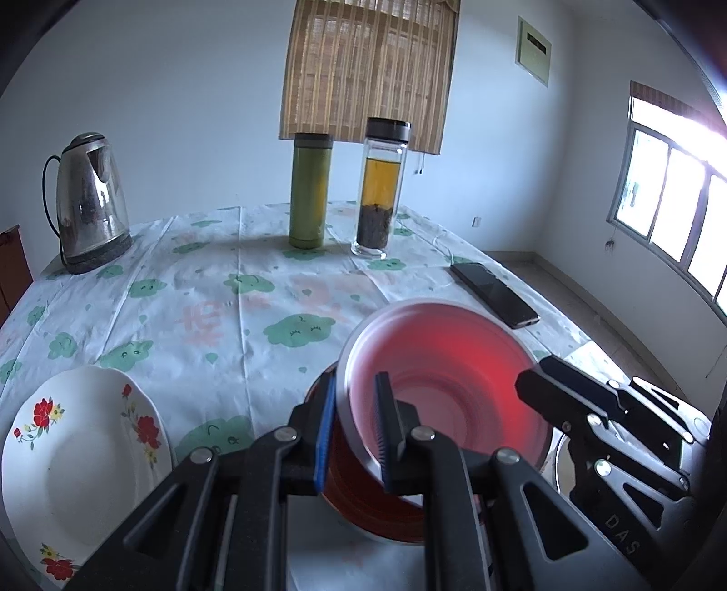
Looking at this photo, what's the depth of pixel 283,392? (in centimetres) 21.2
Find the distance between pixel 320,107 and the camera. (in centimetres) 137.4
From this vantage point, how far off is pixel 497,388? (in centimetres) 15.0
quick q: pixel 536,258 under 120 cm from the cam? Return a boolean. false
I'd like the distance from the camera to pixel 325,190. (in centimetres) 40.1
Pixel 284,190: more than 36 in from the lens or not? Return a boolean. true
